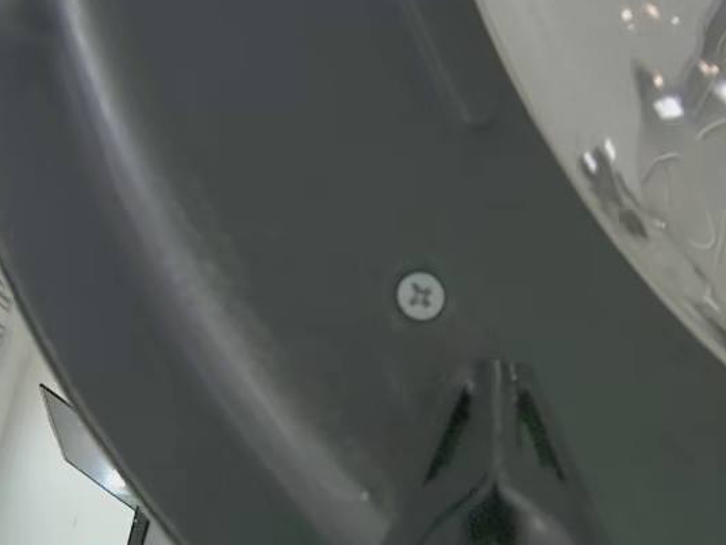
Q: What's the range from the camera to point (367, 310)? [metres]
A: 0.101 metres.
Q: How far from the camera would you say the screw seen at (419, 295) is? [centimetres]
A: 10.1 centimetres.
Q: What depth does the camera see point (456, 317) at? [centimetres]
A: 10.0 centimetres.
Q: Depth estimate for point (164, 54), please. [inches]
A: 4.0 inches.
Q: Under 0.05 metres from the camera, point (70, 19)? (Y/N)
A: N.
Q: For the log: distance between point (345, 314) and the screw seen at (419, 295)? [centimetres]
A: 1.1 centimetres.
